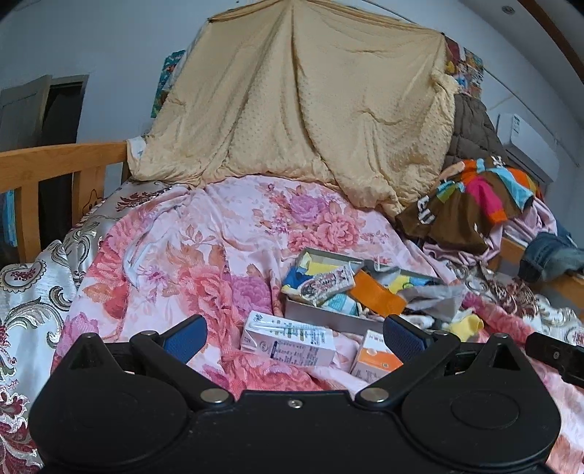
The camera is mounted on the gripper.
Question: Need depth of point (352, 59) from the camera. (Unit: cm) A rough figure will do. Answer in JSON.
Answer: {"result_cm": 106}

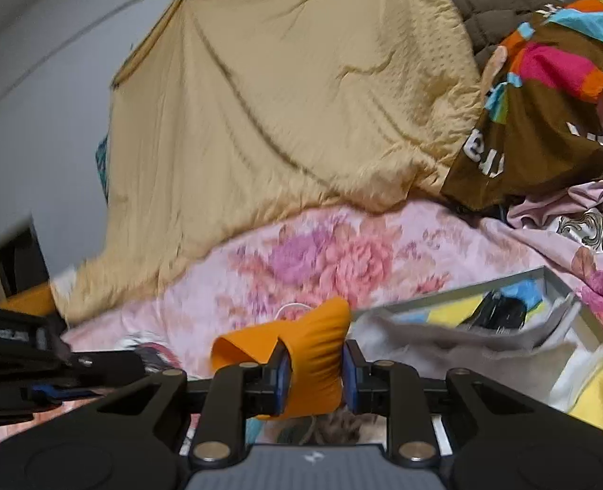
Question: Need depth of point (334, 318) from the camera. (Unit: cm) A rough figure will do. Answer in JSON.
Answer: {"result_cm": 13}

